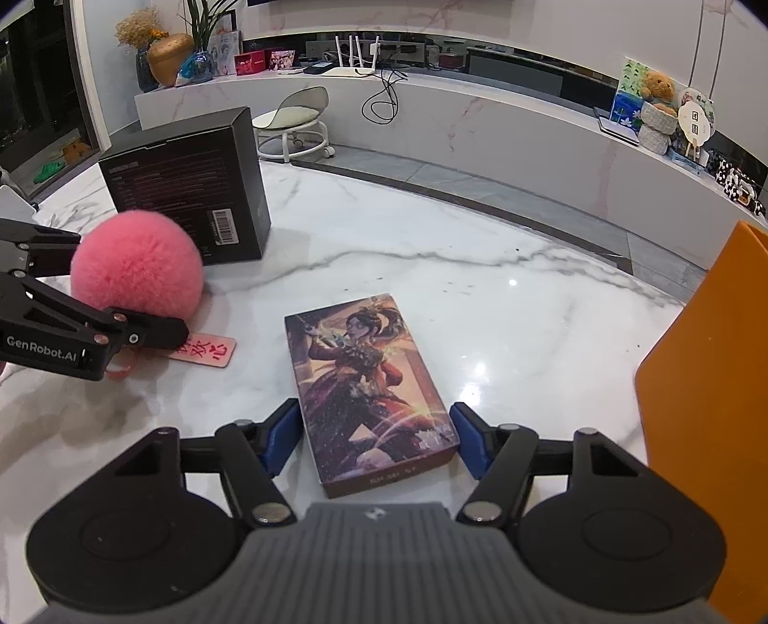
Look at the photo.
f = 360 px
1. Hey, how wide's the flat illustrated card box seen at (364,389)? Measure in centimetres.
4.9 centimetres.
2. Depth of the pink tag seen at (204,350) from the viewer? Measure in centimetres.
18.9 centimetres.
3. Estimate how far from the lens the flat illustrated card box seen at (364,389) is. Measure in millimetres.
132 millimetres.
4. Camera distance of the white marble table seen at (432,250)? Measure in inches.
9.9 inches.
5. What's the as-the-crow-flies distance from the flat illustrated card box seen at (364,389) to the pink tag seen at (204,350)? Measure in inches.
4.4 inches.
